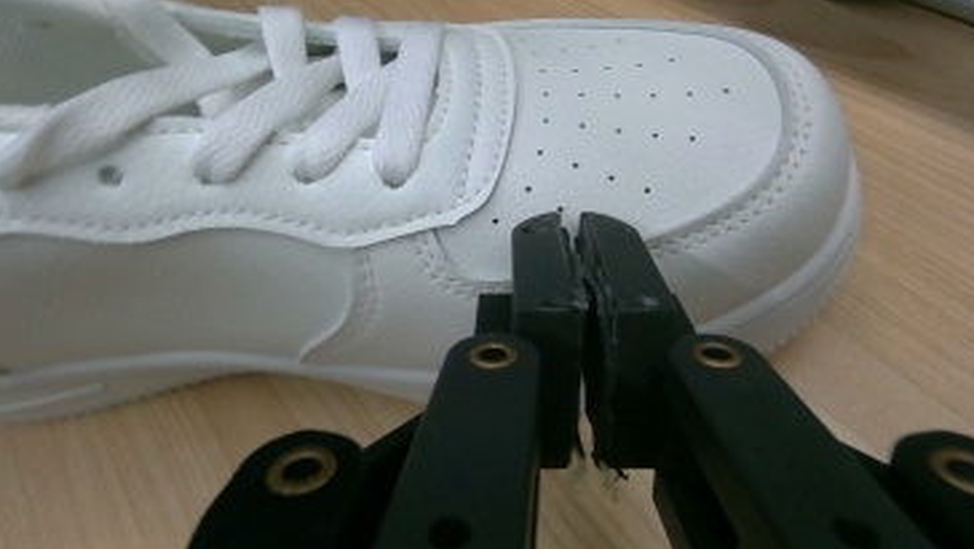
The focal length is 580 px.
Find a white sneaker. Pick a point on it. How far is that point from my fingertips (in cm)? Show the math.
Where the fingertips would meet: at (569, 266), depth ~ 11.2 cm
White sneaker: at (231, 218), depth ~ 10.4 cm
Forward = object depth - fingertip depth = 10.4 - 11.2 = -0.8 cm
Right of the fingertips ~ -6.1 cm
Down from the fingertips ~ -0.9 cm
Total distance = sqrt(forward**2 + right**2 + down**2) = sqrt((-0.8)**2 + (-6.1)**2 + (-0.9)**2) = 6.2 cm
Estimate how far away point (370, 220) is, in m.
0.10
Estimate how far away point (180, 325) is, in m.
0.13
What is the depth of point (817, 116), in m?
0.11
